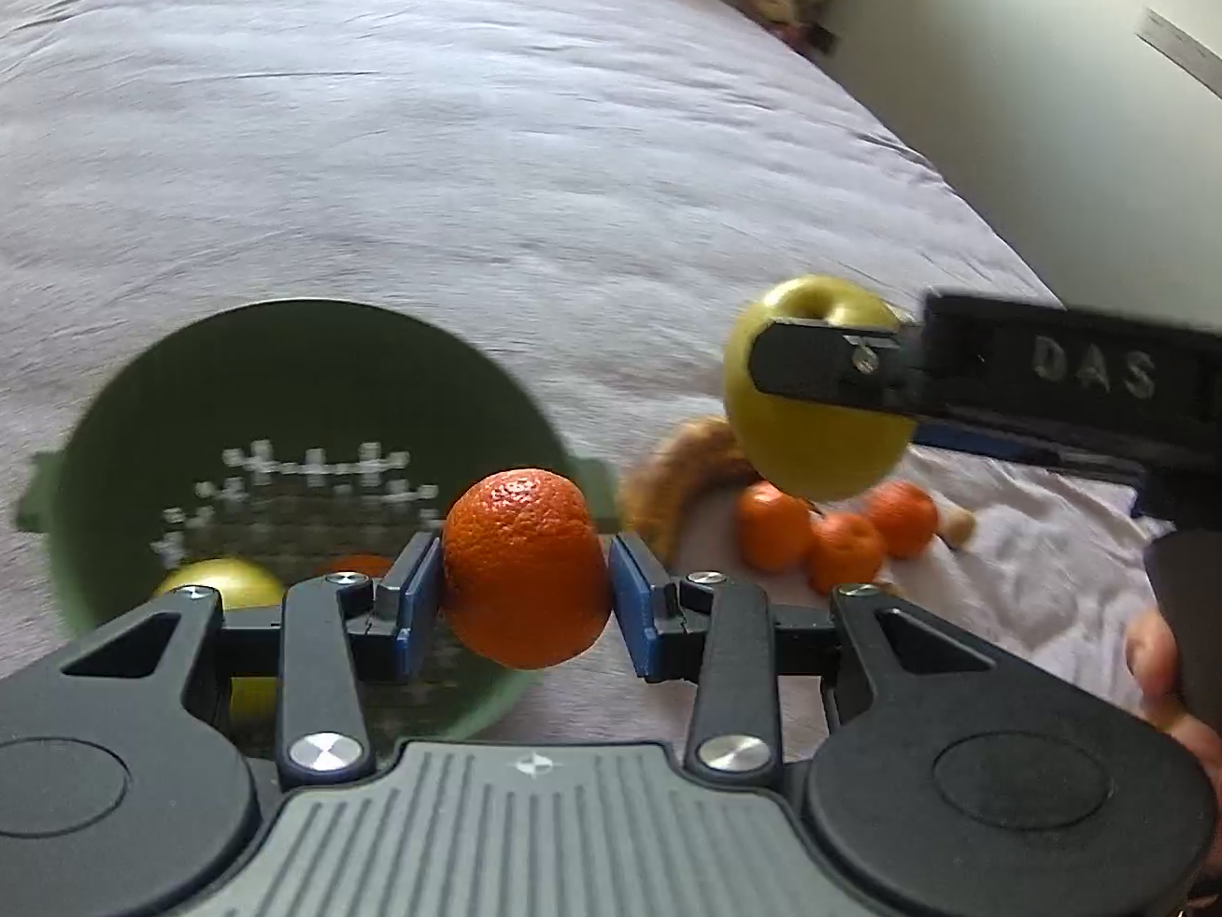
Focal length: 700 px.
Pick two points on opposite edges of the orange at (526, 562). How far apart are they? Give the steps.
Real size: about 4.3 cm
Edge pixels: (524, 469), (529, 668)
Apparent size = sqrt((529 - 524)^2 + (668 - 469)^2) = 199 px
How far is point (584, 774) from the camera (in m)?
0.06
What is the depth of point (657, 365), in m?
0.45
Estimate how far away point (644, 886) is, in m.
0.05
